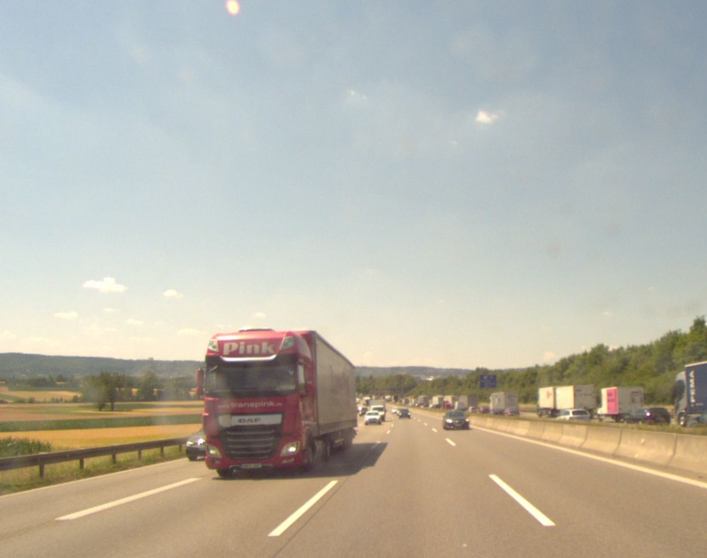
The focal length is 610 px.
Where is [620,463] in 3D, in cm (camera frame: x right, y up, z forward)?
(734, -494, 1531)

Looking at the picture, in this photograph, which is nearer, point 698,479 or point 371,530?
point 371,530

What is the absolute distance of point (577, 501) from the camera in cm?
956

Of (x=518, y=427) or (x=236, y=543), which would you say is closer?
(x=236, y=543)

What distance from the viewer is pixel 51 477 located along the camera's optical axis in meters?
17.5

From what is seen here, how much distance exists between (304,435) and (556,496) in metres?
7.24

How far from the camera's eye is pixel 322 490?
12630 mm

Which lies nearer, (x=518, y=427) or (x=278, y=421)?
(x=278, y=421)

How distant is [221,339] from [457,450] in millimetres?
10798

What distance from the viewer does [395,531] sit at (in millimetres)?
7828

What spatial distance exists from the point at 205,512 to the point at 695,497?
8.52m

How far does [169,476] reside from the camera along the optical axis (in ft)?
57.2

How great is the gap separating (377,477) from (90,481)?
28.1ft

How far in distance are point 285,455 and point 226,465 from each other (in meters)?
1.47

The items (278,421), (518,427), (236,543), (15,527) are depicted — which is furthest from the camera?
(518,427)

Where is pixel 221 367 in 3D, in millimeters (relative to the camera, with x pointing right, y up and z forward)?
(-3272, -2293, 15724)

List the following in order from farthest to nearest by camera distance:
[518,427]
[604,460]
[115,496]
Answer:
[518,427] → [604,460] → [115,496]

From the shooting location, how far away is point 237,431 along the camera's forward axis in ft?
49.5

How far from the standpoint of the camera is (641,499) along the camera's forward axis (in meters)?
9.35

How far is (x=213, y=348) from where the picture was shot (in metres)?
16.0

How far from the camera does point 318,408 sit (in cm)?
1778

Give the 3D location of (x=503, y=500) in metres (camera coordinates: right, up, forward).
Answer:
(2.66, -3.85, 9.96)

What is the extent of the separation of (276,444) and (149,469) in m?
7.79
